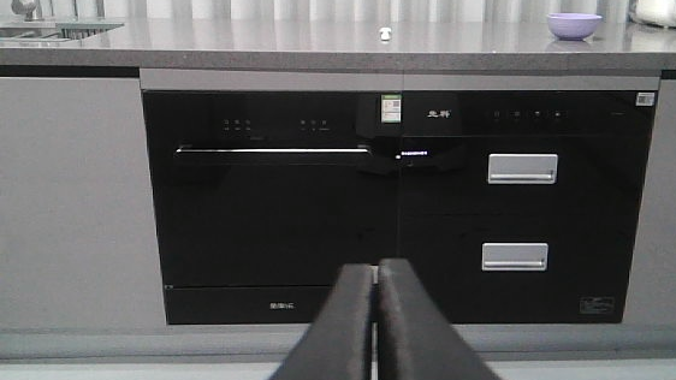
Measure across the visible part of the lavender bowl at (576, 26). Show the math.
Physical size: about 11.3 cm
Edges: (549, 26), (597, 26)
Apparent size = 597 - 549 = 48 px
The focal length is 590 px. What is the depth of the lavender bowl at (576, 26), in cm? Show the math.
Depth = focal length * physical size / apparent size = 590 * 11.3 / 48 = 138.9 cm
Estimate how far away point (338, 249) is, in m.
1.478
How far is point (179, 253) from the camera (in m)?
1.460
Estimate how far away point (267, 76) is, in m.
1.335
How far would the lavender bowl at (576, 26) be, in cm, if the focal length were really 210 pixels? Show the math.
Depth = focal length * physical size / apparent size = 210 * 11.3 / 48 = 49.4 cm
